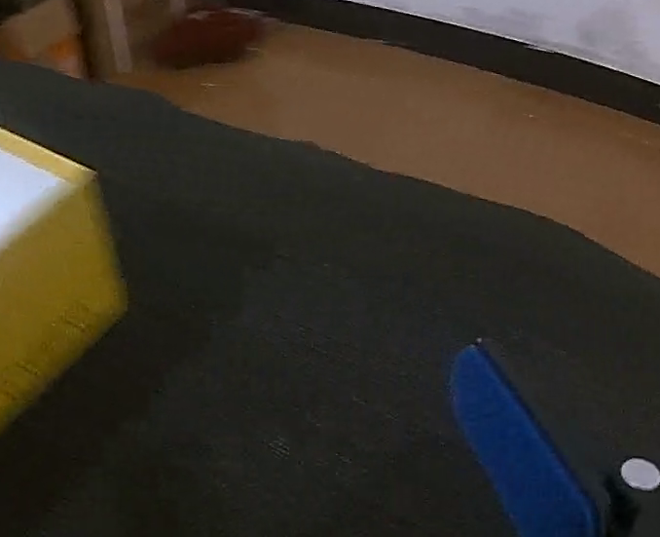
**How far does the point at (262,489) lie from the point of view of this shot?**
29.2 cm.

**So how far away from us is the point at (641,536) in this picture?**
6.8 cm.

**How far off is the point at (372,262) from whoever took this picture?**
40.6 cm.

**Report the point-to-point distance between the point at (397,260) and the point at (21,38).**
109.6 cm.

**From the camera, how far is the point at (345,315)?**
37.3 cm.

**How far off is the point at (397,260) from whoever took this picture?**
40.7 cm.

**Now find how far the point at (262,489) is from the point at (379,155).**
101.7 cm.

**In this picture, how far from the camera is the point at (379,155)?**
123.9 cm.

